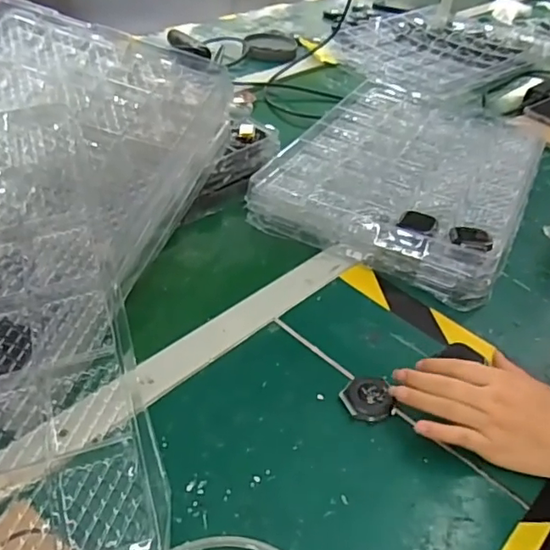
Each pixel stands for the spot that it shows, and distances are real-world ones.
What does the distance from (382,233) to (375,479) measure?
28.9cm

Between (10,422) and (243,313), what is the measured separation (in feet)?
0.82

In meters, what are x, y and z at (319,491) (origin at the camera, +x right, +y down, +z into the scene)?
(0.035, 0.171, 0.443)

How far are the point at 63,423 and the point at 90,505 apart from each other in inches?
2.43

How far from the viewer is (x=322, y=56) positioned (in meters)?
1.17

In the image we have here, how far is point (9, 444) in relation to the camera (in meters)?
0.39

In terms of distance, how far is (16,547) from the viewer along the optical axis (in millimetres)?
349

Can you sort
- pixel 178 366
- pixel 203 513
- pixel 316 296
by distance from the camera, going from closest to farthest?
1. pixel 203 513
2. pixel 178 366
3. pixel 316 296

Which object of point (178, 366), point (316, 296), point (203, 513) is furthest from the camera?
point (316, 296)

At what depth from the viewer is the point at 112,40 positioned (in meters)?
0.67

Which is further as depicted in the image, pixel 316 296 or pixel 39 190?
pixel 316 296

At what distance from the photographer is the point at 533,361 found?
570mm

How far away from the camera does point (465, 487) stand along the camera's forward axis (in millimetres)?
453

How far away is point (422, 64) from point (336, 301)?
0.75 metres

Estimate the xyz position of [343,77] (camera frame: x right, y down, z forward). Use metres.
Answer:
(0.138, -0.400, 1.141)

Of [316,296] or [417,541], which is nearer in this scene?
[417,541]

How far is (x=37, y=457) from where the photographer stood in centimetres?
37.8

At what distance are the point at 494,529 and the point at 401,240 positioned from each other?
31.3 centimetres

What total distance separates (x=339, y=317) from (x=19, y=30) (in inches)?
20.15

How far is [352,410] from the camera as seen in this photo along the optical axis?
0.49 meters

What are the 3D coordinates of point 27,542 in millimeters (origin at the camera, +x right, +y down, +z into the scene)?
(-157, 170, 351)

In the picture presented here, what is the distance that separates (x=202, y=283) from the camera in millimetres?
764

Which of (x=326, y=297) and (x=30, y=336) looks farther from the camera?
(x=326, y=297)
